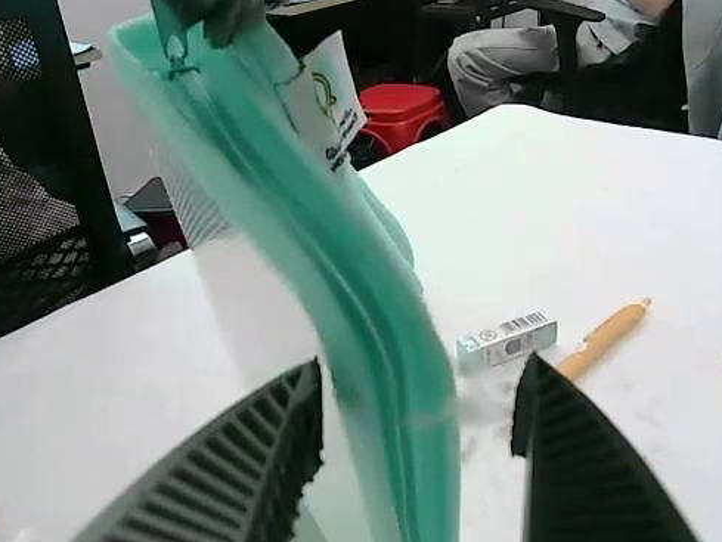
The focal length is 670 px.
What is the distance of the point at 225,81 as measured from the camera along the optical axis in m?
0.13

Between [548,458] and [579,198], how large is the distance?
0.55 meters

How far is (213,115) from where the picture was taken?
0.14 meters

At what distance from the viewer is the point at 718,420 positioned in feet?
1.24

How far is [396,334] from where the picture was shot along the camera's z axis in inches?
5.51

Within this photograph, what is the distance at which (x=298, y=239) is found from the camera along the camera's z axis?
138 mm

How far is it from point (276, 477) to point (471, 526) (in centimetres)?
26.6

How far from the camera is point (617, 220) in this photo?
585mm

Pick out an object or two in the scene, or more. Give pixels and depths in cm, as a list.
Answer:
- yellow pen (604, 335): 43.8 cm
- small box (504, 341): 43.8 cm

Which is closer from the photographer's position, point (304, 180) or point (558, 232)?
point (304, 180)

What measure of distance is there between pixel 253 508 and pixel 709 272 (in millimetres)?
496

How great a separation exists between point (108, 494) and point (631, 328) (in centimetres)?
34.0

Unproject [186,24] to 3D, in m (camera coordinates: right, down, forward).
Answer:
(-0.034, -0.049, 0.130)

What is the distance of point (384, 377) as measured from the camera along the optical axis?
14.1cm

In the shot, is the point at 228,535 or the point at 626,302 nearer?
the point at 228,535

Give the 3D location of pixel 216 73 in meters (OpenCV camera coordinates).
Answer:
(-0.029, -0.040, 0.134)

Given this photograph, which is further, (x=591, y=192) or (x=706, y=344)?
(x=591, y=192)

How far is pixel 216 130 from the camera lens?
5.39 inches
